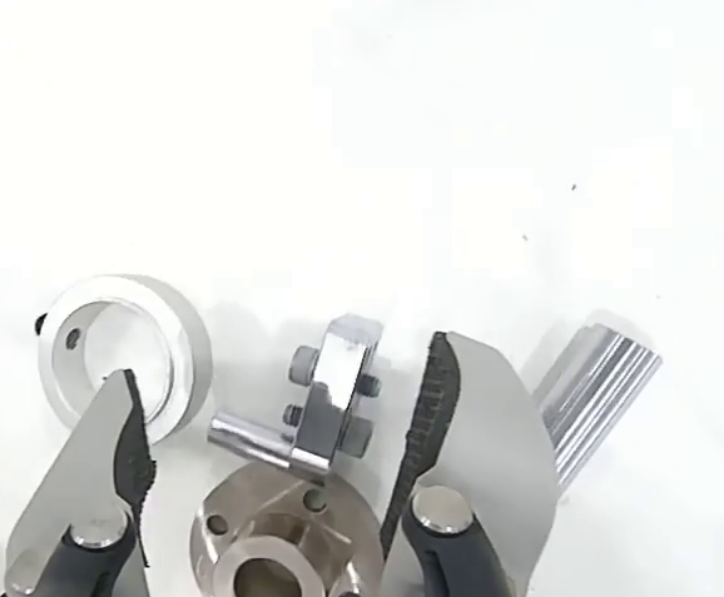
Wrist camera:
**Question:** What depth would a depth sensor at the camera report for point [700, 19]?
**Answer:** 6 inches

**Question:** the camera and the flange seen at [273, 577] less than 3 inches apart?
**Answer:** no

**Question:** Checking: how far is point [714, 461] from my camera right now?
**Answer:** 6 inches

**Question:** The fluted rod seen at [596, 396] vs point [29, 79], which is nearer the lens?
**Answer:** the fluted rod seen at [596, 396]

